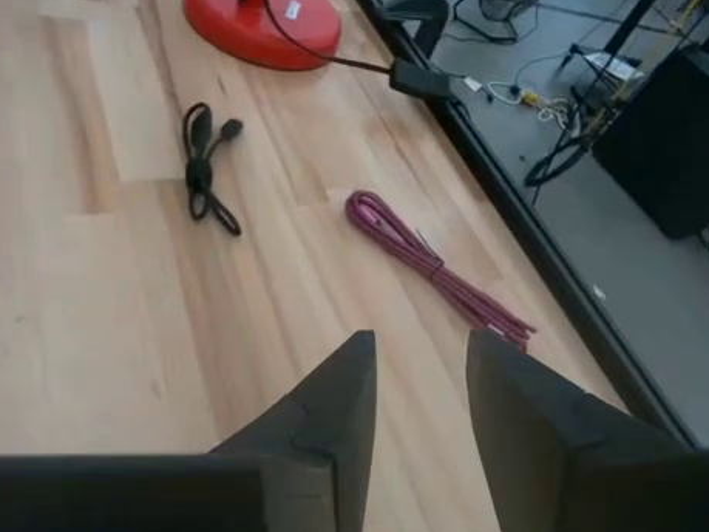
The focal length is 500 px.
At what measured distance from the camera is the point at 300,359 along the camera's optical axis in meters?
0.29

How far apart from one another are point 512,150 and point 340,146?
1.94 m

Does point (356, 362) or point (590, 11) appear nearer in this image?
point (356, 362)

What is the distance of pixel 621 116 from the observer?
223.1cm

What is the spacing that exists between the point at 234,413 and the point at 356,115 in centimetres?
29.6

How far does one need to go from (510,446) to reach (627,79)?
302.1 cm

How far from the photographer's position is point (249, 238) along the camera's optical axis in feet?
1.09

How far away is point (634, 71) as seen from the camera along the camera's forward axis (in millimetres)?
2771

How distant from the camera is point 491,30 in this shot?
2894mm

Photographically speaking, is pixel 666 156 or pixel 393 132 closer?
pixel 393 132

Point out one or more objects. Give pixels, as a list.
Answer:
- maroon cable (433, 269)
- small black cable (206, 167)

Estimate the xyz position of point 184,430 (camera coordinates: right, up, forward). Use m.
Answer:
(-0.083, -0.081, 0.250)

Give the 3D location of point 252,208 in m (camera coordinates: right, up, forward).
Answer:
(-0.070, 0.040, 0.350)

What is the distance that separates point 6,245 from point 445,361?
26.2cm

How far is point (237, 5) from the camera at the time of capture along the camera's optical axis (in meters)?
0.45

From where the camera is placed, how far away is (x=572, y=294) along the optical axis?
38.5 centimetres

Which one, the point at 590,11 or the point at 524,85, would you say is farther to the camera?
the point at 590,11

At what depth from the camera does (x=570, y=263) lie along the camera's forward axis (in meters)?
0.40
